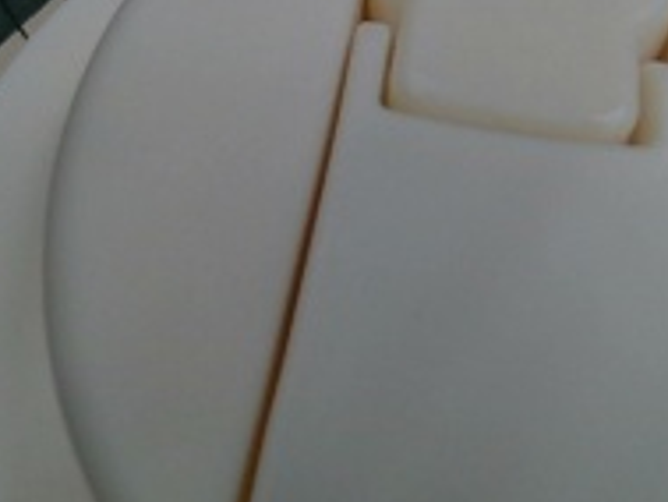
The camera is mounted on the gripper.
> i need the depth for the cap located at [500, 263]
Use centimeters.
Looks like 5.9 cm.
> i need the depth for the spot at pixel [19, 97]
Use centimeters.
Looks like 8.0 cm.
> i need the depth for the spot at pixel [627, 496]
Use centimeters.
Looks like 5.3 cm.
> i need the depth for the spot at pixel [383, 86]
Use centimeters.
Looks like 6.8 cm.
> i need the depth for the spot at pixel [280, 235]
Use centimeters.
Looks like 6.3 cm.
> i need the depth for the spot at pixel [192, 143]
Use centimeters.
Looks like 6.6 cm.
